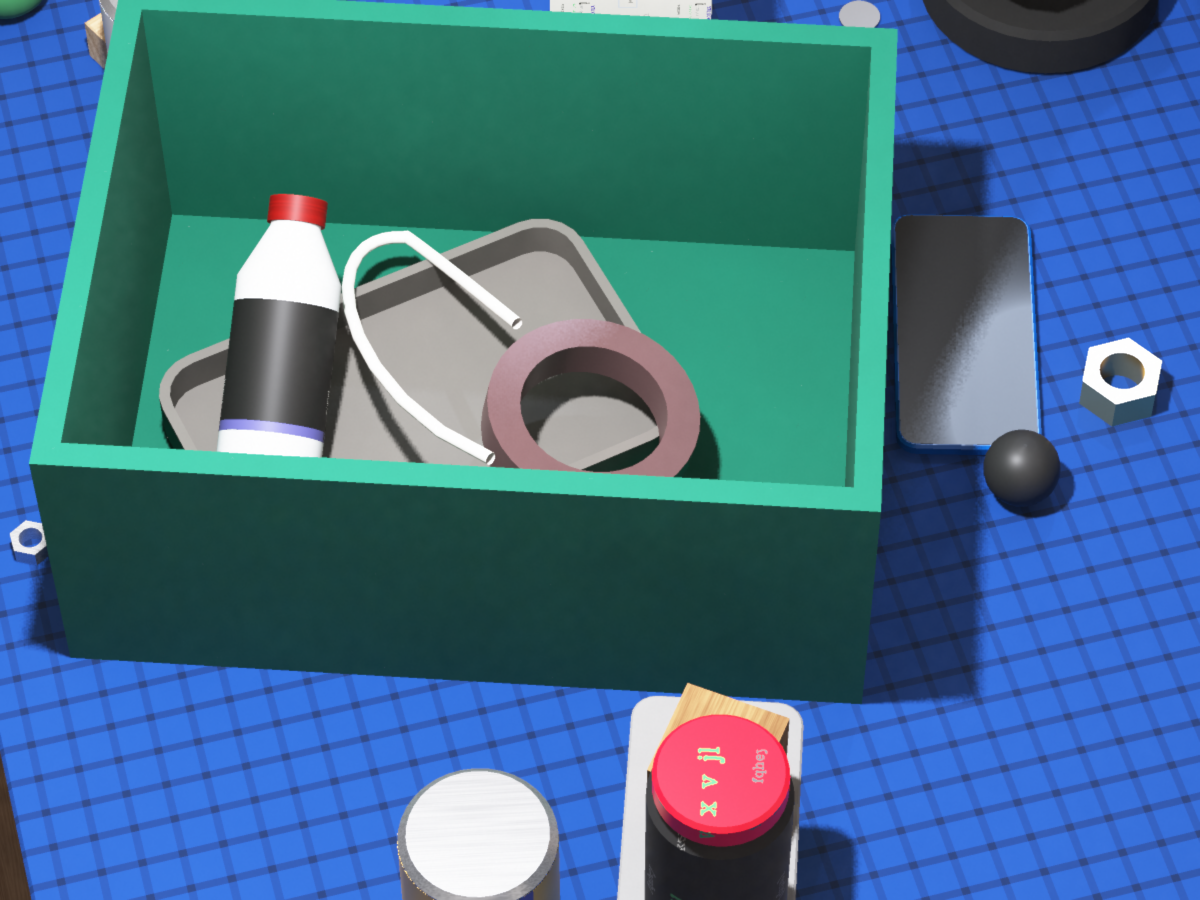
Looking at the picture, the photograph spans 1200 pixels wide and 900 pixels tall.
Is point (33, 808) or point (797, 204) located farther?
point (797, 204)

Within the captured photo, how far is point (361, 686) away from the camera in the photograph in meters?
1.938

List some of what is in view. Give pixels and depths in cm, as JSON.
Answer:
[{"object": "ball", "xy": [1021, 468], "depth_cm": 197.1}, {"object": "coin", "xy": [859, 14], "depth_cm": 219.6}]

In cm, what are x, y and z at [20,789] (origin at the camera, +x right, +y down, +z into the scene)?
(-28.6, 16.8, 190.4)

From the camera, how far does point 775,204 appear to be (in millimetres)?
2067

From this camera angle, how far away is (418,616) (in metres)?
1.894

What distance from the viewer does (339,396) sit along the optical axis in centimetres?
202.3

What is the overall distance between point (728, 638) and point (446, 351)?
0.253 metres

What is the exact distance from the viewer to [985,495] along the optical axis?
6.577ft

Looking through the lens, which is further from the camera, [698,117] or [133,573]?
[698,117]

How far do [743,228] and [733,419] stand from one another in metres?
0.118

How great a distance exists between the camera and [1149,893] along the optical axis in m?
1.868

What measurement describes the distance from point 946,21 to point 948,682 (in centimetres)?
43.1

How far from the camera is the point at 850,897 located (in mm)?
1867

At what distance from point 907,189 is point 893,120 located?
0.196 m

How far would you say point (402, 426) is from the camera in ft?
6.605

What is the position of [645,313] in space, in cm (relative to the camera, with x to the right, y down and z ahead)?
(2.4, -7.3, 207.1)
